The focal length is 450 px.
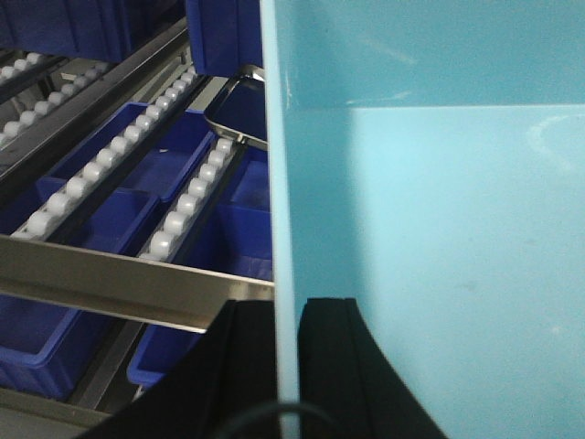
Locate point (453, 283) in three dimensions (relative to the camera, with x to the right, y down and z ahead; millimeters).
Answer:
(76, 37, 202)

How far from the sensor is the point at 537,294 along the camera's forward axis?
0.202m

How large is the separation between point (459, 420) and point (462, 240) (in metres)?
0.075

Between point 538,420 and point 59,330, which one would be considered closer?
point 538,420

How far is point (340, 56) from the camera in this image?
0.211m

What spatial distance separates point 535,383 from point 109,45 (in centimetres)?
80.7

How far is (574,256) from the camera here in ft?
0.680

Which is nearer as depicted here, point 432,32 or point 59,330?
point 432,32

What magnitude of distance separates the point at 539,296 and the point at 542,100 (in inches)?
3.95

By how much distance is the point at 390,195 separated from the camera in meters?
0.215

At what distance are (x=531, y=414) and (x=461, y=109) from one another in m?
0.143

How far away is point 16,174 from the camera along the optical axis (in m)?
0.511

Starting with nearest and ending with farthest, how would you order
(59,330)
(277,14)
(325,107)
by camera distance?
(277,14), (325,107), (59,330)

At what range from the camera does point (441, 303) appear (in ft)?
0.654

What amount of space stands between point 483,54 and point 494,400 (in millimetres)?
151

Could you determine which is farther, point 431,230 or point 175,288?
point 175,288

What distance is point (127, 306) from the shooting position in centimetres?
45.3

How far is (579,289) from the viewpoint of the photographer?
19.8 cm

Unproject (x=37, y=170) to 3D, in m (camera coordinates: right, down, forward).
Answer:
(-0.289, -0.034, 0.537)

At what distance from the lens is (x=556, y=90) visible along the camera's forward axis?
0.227 m

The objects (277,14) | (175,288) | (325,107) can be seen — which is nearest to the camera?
(277,14)

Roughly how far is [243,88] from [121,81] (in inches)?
7.55

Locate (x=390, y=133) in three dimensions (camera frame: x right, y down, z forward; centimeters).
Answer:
(5.4, -3.3, 22.6)
